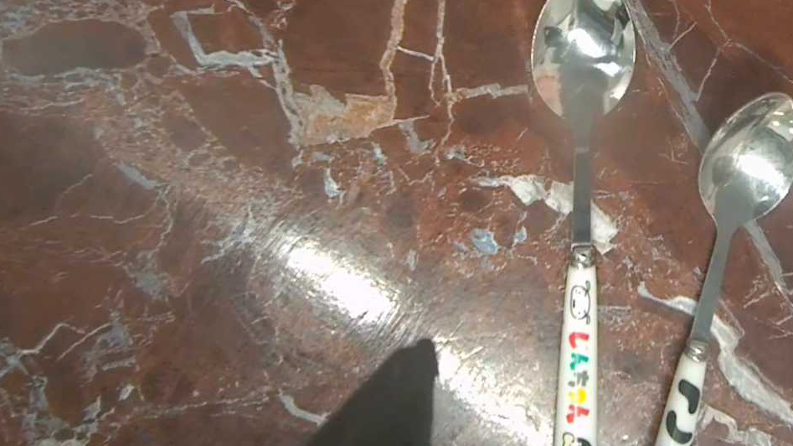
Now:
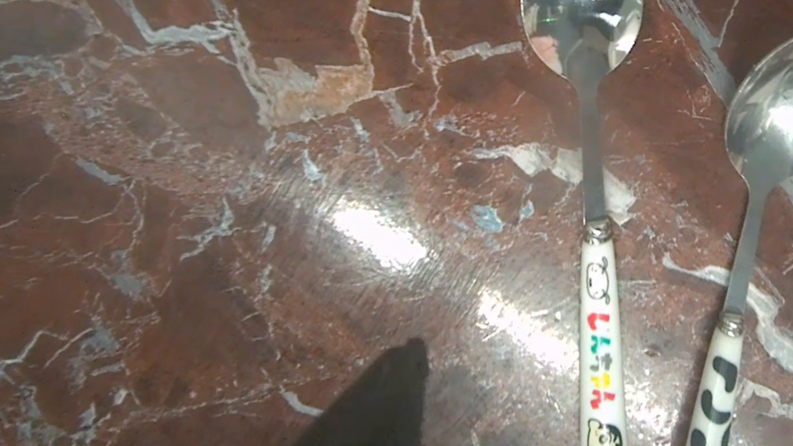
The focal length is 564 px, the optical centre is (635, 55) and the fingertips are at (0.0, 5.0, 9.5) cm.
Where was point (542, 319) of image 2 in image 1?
[526, 337]
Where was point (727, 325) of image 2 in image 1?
[693, 351]
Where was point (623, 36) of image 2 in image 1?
[617, 86]
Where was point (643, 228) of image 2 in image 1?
[622, 258]
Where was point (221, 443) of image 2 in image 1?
[216, 443]
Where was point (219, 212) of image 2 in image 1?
[243, 220]
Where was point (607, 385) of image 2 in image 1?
[582, 400]
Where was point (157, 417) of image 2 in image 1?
[158, 414]
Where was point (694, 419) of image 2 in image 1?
[659, 439]
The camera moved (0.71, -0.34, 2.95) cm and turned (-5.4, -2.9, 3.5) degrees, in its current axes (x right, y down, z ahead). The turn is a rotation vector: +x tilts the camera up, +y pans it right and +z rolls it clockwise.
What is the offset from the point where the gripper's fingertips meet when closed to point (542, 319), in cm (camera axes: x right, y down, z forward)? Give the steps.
Same point in image 1: (526, 337)
Lens distortion: small
Corrected for the turn = (526, 337) rotated by (5.4, 2.9, -3.5) degrees = (574, 276)
Shift in y = 276 - 319 = -43 px
Pixels from centre = 276 - 55 = 221 px
Depth = (focal length * move down - pixels from centre * move ahead) / shift = (564 * (-0.34) - 221 * 2.95) / (-43) = (-191.76 - 651.95) / (-43) = -843.71 / (-43) = 19.6 cm
Right of the camera ~ -3.2 cm
Down from the camera ~ 8.6 cm
From the fingertips = (right, down, depth) - fingertips = (-3.2, 8.6, 19.6) - (0.0, 5.0, 9.5) = (-3.2, 3.6, 10.1) cm
Between the fingers? no
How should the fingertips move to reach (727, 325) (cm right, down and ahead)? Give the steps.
Same point in image 1: (693, 351)
Lens distortion: small, but non-square pixels can throw off triangulation
Depth by eye ~ 19.0 cm
Right of the camera ~ 3.1 cm
Down from the camera ~ 8.5 cm
From the fingertips = (right, down, depth) - fingertips = (3.1, 8.5, 19.0) - (0.0, 5.0, 9.5) = (3.1, 3.5, 9.5) cm
Between the fingers? no
